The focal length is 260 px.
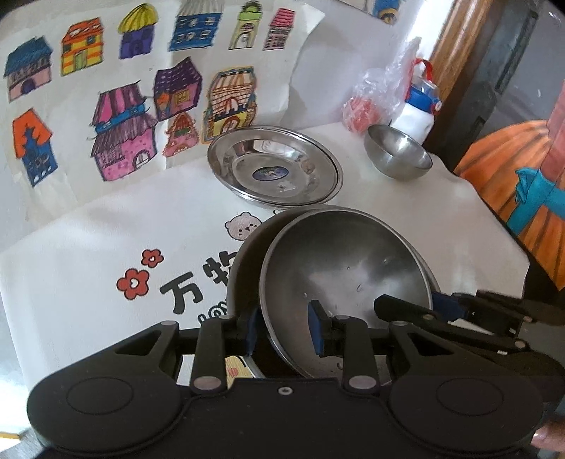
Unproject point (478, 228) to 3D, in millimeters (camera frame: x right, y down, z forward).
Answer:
(360, -27, 395)

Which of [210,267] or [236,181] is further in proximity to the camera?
[236,181]

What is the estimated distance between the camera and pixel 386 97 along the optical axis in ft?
1.264

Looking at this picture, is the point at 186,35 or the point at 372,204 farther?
the point at 372,204

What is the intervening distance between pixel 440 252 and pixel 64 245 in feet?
1.529

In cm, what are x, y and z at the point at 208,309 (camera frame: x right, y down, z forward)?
(-6.5, 5.7, 21.4)

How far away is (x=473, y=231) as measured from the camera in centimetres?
38.4

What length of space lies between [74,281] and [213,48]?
0.281m

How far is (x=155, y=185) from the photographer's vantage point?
0.284 metres

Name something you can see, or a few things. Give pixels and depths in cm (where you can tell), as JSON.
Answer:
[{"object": "clear plastic bag", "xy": [374, 95]}, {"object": "printed white cloth", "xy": [88, 265], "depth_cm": 20.3}, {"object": "white bottle", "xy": [418, 106], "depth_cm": 41.1}, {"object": "large steel bowl", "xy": [346, 268], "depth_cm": 18.0}, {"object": "small steel bowl", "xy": [399, 152]}]

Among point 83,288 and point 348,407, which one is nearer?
point 348,407

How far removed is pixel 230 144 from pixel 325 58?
0.721ft

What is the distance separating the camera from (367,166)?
0.414 meters

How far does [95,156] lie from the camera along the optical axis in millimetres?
219

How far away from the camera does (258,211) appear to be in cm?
29.5

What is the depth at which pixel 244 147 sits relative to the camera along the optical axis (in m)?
0.329

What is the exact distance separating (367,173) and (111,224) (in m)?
0.367

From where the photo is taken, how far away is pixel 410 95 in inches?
15.87
